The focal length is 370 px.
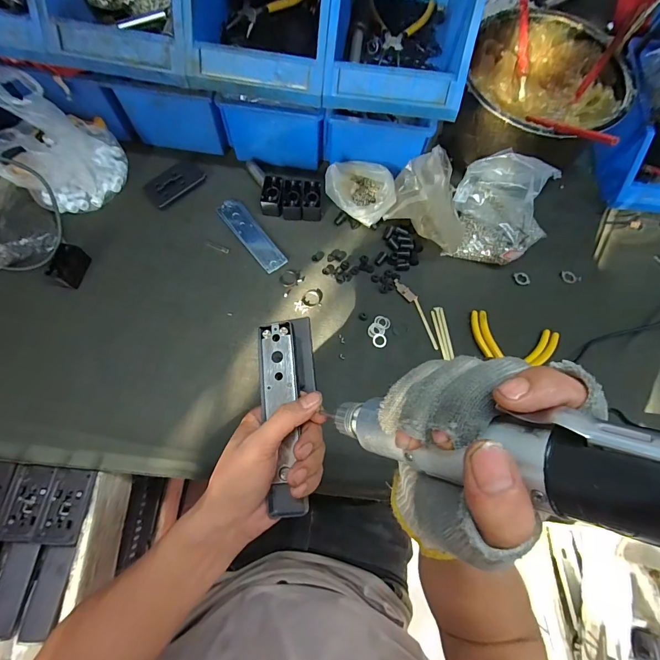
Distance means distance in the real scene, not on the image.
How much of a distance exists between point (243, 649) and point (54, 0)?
0.700 meters

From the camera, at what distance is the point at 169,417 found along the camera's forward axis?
46.4 centimetres

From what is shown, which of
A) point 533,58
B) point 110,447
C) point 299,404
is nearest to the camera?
point 299,404

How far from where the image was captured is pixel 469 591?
0.910 ft

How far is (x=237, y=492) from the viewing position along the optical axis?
0.957 feet

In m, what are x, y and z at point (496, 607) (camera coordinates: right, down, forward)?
(0.132, 0.221, 0.292)

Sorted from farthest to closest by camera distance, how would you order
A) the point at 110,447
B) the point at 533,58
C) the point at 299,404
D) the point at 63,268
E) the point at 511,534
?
the point at 533,58
the point at 63,268
the point at 110,447
the point at 299,404
the point at 511,534

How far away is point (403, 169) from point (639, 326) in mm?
400

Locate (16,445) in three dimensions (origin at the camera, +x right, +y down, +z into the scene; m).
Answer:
(-0.381, 0.141, 0.446)

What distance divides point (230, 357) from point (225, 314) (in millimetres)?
63

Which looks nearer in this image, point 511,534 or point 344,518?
point 511,534

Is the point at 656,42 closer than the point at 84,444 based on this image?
No

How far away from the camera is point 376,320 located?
51.7 centimetres

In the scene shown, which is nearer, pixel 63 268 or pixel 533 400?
pixel 533 400

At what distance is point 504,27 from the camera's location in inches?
21.48

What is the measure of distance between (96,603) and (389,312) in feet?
1.446

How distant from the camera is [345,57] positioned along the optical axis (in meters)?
0.467

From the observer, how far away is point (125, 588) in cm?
31.1

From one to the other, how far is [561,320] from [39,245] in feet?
2.471

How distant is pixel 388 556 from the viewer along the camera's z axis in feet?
1.699

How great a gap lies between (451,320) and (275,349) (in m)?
0.285

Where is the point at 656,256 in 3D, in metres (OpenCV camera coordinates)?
(0.504, -0.113, 0.567)

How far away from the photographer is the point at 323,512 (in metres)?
0.519
